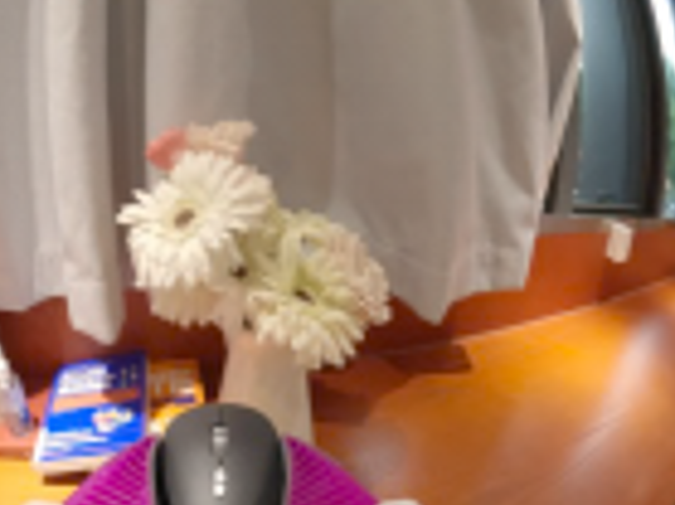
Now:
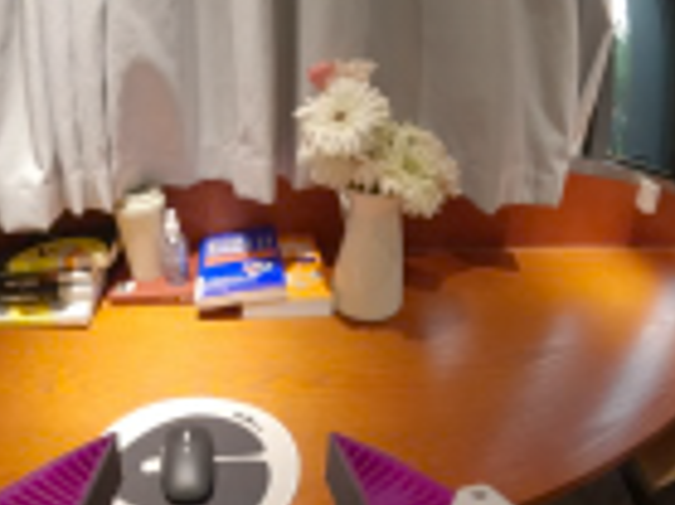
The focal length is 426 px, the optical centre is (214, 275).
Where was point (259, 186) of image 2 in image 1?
[93, 319]
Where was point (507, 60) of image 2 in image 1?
[457, 100]
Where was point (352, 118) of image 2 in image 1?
[200, 222]
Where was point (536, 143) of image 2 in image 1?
[495, 210]
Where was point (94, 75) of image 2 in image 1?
out of view
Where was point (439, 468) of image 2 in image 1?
out of view
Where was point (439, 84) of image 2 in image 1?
[358, 146]
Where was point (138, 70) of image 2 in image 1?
out of view
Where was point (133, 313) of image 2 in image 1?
out of view
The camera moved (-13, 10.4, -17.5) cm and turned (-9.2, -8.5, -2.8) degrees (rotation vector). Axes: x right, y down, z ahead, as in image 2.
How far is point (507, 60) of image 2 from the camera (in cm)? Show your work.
In image 1: (457, 100)
Lens distortion: too large to triangulate
Depth by eye ≈ 48.4 cm
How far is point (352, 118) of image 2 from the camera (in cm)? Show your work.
In image 1: (200, 222)
Lens distortion: too large to triangulate
Depth by eye ≈ 48.1 cm
